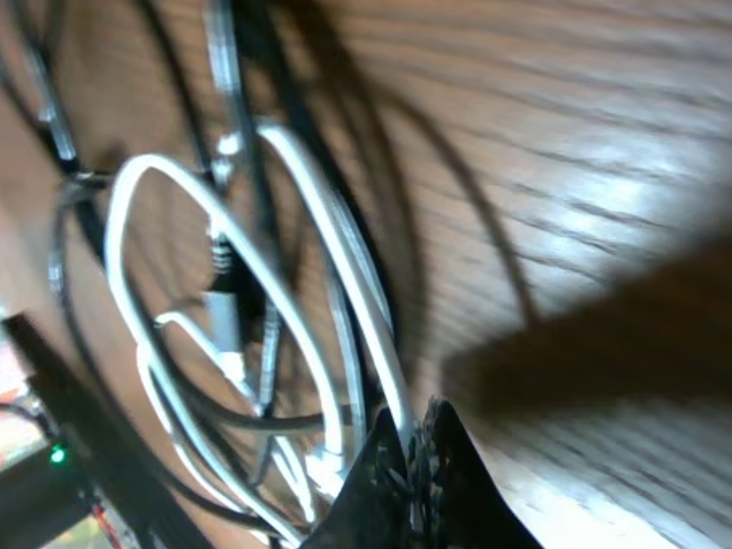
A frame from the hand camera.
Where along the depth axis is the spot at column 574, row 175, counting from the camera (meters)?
0.062 m.

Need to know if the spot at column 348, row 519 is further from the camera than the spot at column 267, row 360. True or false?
False.

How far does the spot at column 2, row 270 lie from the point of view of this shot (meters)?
0.506 m.

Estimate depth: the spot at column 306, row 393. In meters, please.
0.141 m.

